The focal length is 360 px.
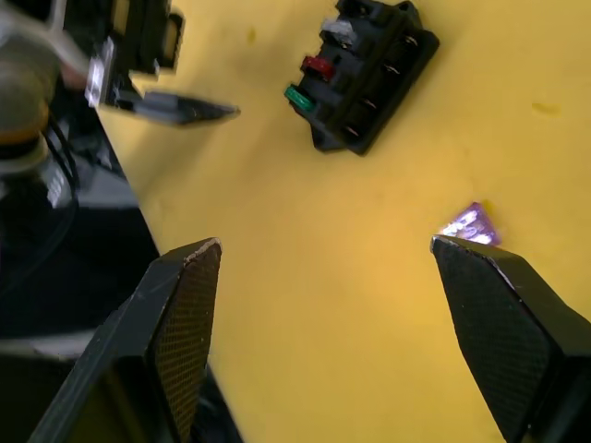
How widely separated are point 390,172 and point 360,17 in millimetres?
74

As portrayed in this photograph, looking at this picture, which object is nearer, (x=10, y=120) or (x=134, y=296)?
(x=134, y=296)

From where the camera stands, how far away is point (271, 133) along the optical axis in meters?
0.237

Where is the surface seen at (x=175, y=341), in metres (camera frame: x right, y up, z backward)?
(-0.022, -0.023, -0.067)

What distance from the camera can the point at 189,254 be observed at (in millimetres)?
82

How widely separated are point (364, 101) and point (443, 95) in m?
0.036

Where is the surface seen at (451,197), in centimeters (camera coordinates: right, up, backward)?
(6.6, 0.9, -15.3)

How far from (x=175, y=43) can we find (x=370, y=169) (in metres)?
0.154

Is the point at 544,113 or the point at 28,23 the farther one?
the point at 28,23

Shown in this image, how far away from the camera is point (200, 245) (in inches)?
3.62

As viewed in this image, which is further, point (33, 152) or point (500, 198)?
point (33, 152)

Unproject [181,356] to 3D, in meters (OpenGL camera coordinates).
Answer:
(-0.022, -0.026, -0.069)

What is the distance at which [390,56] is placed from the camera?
0.169 m

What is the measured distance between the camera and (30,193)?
34.7 centimetres

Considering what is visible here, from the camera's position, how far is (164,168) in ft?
1.085

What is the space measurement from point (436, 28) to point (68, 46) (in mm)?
200

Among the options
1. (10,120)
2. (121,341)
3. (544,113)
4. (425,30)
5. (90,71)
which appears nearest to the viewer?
(121,341)

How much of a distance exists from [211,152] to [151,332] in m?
0.236

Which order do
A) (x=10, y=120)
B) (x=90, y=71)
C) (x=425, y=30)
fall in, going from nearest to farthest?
(x=425, y=30)
(x=90, y=71)
(x=10, y=120)

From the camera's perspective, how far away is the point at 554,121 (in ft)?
0.435

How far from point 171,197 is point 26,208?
0.535 ft

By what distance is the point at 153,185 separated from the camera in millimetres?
340

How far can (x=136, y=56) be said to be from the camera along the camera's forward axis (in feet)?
0.705
